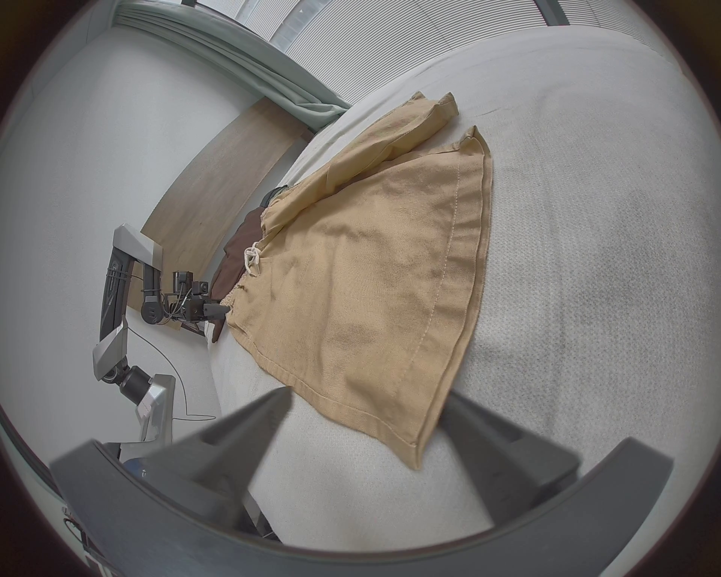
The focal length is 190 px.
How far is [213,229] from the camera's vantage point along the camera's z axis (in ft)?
2.65

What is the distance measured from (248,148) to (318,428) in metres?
1.33

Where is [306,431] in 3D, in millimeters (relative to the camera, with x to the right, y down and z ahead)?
(-41, 110, 128)

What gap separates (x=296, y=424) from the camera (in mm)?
138

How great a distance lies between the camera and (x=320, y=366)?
144 mm

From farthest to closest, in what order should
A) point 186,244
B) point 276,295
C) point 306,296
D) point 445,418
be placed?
point 186,244, point 276,295, point 306,296, point 445,418

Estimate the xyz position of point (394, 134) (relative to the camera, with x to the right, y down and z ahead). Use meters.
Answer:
(0.041, -0.181, 0.190)

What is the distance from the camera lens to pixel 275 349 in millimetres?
205

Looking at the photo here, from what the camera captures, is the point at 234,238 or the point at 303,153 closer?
the point at 234,238

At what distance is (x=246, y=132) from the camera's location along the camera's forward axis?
0.85m

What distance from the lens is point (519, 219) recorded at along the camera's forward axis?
0.09 meters

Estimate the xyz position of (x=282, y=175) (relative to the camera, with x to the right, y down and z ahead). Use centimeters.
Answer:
(-46.2, -68.3, 102.7)

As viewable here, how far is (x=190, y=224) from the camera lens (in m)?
0.74

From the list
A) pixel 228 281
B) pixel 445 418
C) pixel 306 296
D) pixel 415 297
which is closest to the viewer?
pixel 445 418

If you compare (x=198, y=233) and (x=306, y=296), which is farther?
(x=198, y=233)

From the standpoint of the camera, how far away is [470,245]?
10.2 centimetres

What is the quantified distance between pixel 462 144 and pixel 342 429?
9.44 inches

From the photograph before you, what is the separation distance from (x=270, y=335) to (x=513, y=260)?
0.803 feet

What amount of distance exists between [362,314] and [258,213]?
0.60 metres

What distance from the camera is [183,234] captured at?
716 millimetres

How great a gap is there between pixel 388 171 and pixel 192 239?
1013mm

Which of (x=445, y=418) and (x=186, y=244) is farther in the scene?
(x=186, y=244)
